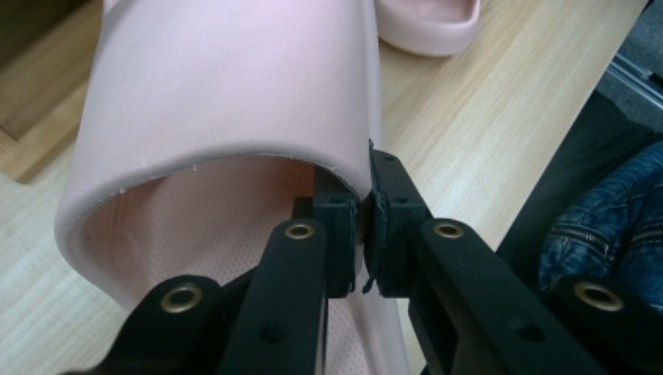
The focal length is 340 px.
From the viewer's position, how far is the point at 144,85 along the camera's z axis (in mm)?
97

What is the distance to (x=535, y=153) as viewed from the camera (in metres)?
0.279

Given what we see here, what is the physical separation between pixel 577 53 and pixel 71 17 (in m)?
0.432

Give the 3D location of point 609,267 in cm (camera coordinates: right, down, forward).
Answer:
(23.5, 6.8, 28.5)

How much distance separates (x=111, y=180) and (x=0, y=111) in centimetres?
24.4

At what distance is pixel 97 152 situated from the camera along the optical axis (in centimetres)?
9.1

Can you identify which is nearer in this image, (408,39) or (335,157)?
(335,157)

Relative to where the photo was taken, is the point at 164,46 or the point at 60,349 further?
the point at 60,349

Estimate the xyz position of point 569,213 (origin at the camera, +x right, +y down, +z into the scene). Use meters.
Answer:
(0.224, 0.024, 0.317)

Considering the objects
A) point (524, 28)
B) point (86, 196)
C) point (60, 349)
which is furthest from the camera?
point (524, 28)

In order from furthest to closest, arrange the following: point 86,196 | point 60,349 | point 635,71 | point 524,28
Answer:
point 635,71 > point 524,28 > point 60,349 > point 86,196

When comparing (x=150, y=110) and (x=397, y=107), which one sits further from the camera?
(x=397, y=107)

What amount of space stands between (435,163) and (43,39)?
0.318 m

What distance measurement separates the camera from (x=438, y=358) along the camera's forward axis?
0.070 m

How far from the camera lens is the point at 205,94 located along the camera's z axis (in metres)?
0.092

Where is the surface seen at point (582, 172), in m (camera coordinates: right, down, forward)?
(0.259, -0.016, 0.347)

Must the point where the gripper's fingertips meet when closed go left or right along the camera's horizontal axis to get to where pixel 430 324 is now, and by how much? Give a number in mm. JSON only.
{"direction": "right", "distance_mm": 17}

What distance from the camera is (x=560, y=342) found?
0.161ft

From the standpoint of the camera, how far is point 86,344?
8.55 inches

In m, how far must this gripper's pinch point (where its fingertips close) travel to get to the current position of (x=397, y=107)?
0.187

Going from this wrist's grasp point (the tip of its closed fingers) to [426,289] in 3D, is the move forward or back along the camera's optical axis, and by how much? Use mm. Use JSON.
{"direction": "back", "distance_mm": 28}

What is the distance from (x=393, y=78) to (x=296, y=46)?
199 mm

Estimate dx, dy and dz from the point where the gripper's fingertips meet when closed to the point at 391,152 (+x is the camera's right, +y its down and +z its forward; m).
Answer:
(0.042, -0.023, 0.160)

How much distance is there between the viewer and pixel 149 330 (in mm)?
55

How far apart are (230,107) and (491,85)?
0.267m

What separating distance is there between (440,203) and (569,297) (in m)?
0.205

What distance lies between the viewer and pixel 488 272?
0.064 m
